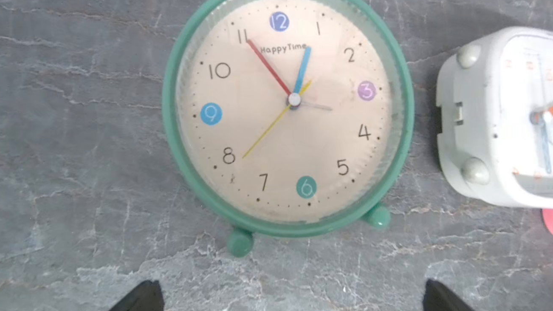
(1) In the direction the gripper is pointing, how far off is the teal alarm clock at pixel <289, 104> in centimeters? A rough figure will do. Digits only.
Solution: 7
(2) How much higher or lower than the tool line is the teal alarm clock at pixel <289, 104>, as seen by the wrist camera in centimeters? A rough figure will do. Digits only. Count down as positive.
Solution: -3
